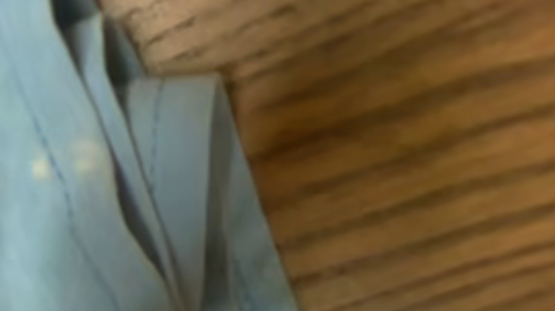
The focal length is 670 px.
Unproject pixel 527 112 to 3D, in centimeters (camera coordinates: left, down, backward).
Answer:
(-4.7, -0.8, -13.1)

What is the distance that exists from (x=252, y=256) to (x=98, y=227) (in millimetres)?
30

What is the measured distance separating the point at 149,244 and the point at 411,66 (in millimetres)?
59

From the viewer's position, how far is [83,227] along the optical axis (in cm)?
12.4

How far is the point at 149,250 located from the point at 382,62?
0.056 metres

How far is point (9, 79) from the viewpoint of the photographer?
0.394ft

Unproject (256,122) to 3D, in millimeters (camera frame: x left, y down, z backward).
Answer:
(4, -6, -127)

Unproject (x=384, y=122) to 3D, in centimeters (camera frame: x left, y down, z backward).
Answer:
(-2.0, -0.6, -13.0)

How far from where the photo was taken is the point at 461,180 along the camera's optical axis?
0.434ft

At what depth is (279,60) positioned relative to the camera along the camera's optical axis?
0.126 m

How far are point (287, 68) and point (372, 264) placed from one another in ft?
0.137

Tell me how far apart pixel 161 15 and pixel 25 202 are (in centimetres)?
4.3

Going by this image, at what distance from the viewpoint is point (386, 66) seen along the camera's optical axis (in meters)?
0.128

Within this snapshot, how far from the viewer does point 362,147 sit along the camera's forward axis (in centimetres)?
13.0

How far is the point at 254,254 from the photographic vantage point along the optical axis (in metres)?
0.131

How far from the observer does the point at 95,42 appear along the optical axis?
0.396 ft

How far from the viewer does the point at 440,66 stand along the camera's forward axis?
129 millimetres

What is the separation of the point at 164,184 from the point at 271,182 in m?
0.021
